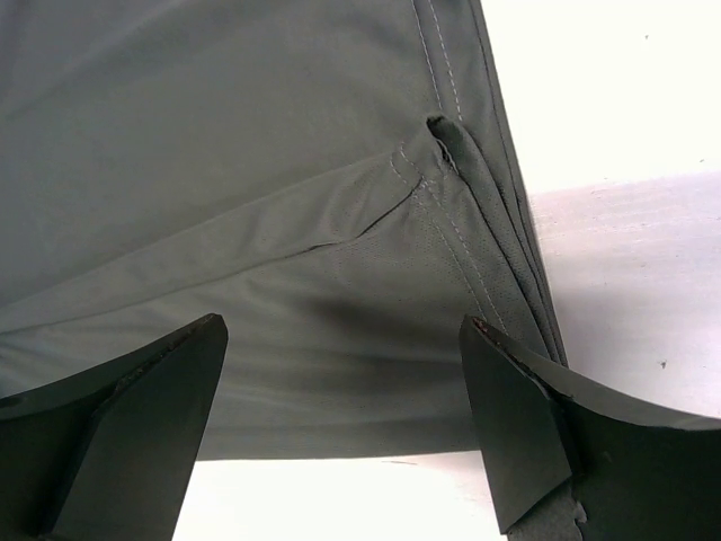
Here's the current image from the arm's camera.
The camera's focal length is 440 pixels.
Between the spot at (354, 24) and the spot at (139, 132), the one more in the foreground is the spot at (354, 24).
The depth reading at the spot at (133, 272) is 24 centimetres.
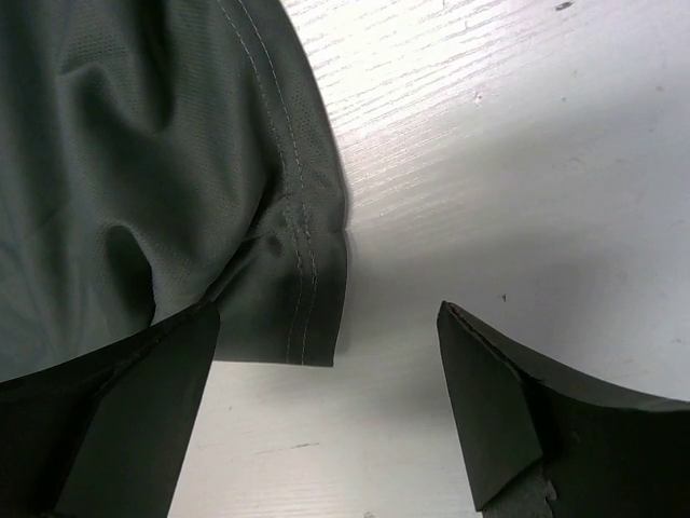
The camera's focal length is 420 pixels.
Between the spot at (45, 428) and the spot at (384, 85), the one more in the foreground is the spot at (45, 428).
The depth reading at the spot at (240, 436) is 22 centimetres.
